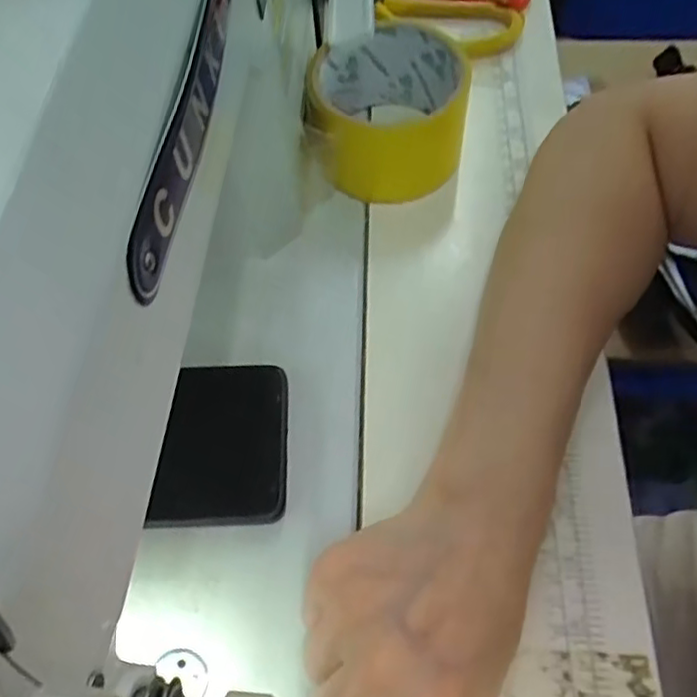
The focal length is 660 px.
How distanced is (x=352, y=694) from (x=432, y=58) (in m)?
0.318

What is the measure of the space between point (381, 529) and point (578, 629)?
0.094 meters

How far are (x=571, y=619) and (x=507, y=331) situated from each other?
0.428ft

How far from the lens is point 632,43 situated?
678mm

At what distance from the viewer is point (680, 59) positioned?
76.0cm

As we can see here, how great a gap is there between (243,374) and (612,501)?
7.10 inches

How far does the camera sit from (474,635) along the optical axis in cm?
22.8

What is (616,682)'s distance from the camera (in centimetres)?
26.1

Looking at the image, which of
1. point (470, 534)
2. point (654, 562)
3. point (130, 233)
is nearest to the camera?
point (130, 233)

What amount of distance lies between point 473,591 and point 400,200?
224 millimetres

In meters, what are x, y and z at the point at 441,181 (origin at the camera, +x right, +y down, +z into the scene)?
(0.053, -0.095, 0.378)

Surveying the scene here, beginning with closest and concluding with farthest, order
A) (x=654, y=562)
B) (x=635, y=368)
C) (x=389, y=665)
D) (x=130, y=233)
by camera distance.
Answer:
(x=130, y=233), (x=389, y=665), (x=654, y=562), (x=635, y=368)

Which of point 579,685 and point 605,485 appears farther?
point 605,485

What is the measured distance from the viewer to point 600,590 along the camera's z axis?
0.279 metres

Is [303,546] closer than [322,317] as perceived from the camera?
Yes

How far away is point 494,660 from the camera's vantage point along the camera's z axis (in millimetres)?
231

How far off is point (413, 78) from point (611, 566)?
283 millimetres

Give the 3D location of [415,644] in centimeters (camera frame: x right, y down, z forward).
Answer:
(2.2, 9.7, 21.7)

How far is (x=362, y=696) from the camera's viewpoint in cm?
22.0

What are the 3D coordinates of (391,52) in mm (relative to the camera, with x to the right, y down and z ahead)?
(25, -169, 380)

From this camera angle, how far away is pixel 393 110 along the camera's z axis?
0.417 meters

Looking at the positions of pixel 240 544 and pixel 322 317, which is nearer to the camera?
pixel 240 544

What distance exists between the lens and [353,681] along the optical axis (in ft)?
0.728
